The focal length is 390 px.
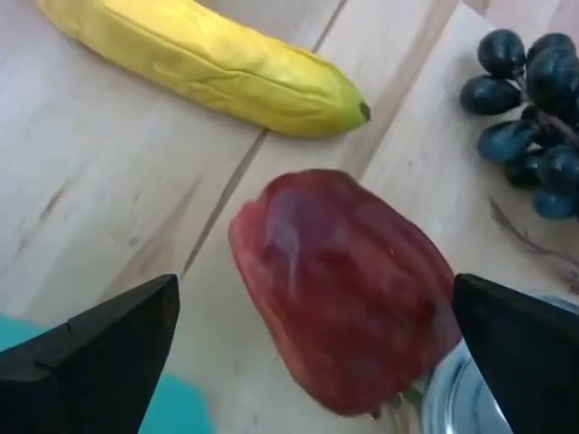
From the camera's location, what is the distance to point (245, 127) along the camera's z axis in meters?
0.158

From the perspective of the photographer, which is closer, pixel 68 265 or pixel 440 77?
pixel 68 265

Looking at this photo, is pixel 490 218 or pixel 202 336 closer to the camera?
pixel 202 336

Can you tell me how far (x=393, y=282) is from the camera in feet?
0.356

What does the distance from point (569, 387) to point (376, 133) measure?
4.72 inches

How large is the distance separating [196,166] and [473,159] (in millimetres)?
122

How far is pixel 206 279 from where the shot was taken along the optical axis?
0.506ft

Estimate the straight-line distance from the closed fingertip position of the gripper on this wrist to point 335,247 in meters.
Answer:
0.012

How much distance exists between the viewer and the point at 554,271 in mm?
183

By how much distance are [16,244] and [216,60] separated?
10.0 cm

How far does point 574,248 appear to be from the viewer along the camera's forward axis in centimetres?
18.5

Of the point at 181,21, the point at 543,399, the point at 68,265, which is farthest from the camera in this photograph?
the point at 68,265

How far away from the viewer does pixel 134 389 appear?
8.1cm

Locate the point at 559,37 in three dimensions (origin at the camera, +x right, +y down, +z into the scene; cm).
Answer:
(10.4, -6.9, 15.1)

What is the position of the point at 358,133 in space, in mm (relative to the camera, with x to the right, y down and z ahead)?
(30, -36, 167)

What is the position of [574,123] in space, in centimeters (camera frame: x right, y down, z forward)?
(10.8, -3.5, 14.8)

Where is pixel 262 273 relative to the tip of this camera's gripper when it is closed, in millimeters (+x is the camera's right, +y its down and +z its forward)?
(-16, -4, 5)

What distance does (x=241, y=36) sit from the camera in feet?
0.419

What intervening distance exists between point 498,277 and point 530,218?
31 mm

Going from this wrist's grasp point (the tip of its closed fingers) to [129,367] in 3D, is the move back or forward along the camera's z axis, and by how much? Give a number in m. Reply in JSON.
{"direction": "back", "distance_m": 0.031}

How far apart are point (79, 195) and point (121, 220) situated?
1.8cm

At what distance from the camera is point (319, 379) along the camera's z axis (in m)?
0.108

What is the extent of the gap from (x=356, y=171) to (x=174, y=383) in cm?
11.3

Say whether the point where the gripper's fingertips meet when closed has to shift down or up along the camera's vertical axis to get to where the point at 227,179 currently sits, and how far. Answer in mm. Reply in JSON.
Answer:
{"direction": "up", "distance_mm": 35}

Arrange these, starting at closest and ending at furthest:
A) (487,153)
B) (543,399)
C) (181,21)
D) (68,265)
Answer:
(543,399)
(181,21)
(68,265)
(487,153)

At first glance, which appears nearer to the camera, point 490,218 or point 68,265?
point 68,265

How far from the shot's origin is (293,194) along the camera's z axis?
118mm
